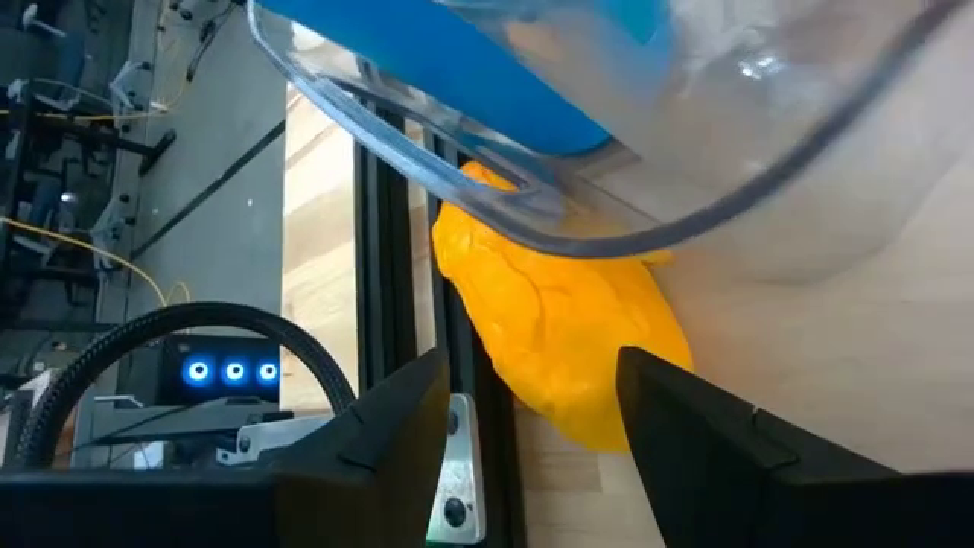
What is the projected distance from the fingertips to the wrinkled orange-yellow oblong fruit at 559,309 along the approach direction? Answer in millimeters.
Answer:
roughly 24 millimeters
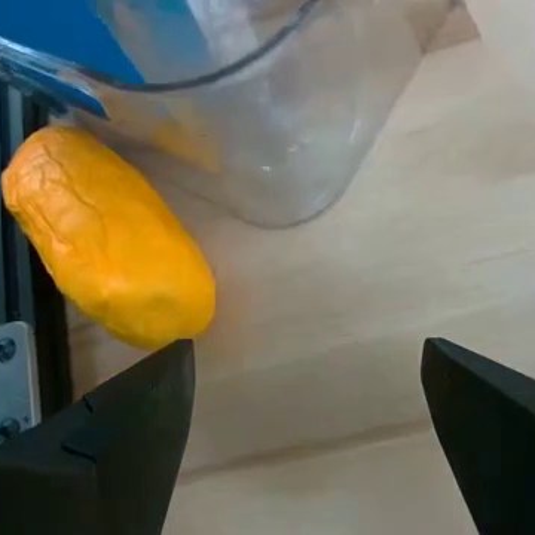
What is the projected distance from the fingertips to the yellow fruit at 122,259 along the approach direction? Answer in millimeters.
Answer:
roughly 55 millimeters
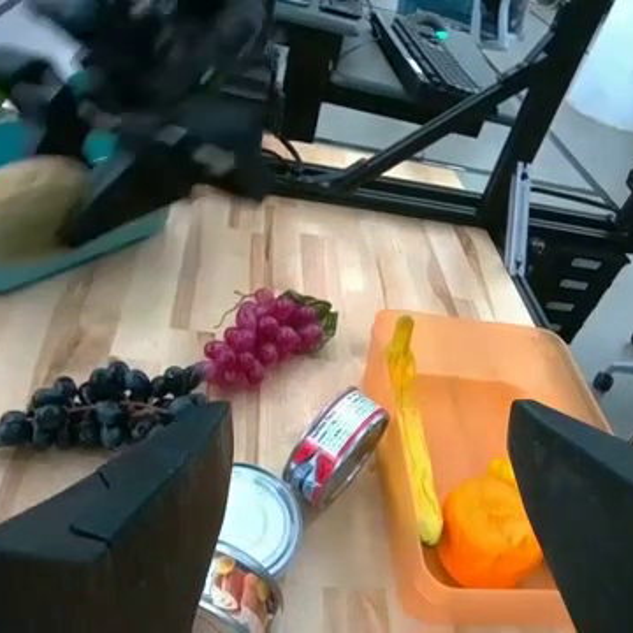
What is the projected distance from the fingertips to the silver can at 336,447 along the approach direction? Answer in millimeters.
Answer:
roughly 230 millimeters
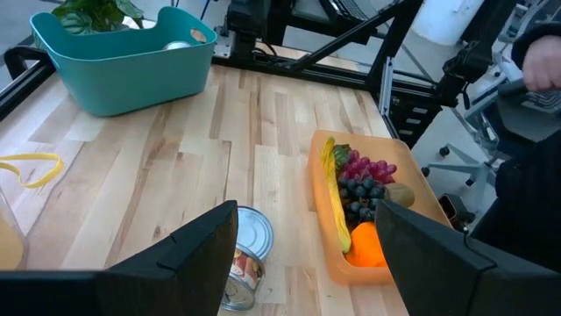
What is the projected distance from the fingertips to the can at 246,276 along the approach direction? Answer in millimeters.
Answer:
roughly 131 millimeters
